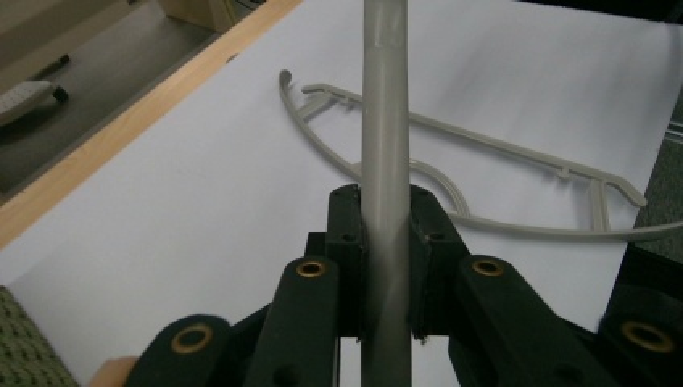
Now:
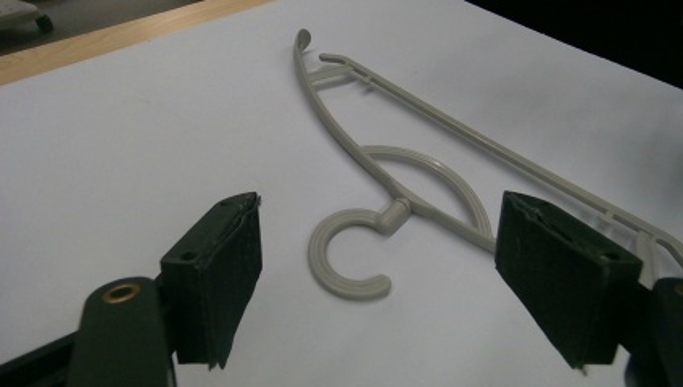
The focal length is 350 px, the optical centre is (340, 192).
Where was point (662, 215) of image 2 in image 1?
[616, 156]
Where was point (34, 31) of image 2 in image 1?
[54, 104]
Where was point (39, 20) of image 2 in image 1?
[55, 93]
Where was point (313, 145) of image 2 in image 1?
[315, 173]
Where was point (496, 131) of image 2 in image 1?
[465, 116]
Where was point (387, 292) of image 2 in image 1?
hidden
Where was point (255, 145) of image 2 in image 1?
[270, 185]
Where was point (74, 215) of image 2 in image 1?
[159, 276]
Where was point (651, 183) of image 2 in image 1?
[605, 128]
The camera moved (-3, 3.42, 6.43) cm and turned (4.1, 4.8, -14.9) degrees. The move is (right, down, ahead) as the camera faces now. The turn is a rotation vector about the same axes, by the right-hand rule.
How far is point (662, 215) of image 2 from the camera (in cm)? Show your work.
Same point in image 1: (616, 156)
Lens distortion: small
Without the rotation = (616, 156) rotated by (-4.1, -4.8, 14.9) degrees = (569, 247)
Shift in x = 569 − 662 = -93 px
Pixels from centre = 569 − 340 = 229 px
Depth = (focal length × move right − pixels from centre × move ahead) ÷ shift = (350 × (-3) − 229 × 6.43) ÷ (-93) = (-1050 − 1472.47) ÷ (-93) = -2522.47 ÷ (-93) = 27.1 cm
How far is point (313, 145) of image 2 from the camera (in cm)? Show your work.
Same point in image 1: (315, 173)
Lens distortion: small
Without the rotation = (315, 173) rotated by (-4.1, -4.8, 14.9) degrees = (288, 188)
Shift in y = 188 − 145 = 43 px
Pixels from centre = 188 − 192 = -4 px
Depth = (focal length × move down − pixels from centre × move ahead) ÷ shift = (350 × 3.42 − (-4) × 6.43) ÷ 43 = (1197 − (-25.72)) ÷ 43 = 1222.72 ÷ 43 = 28.4 cm
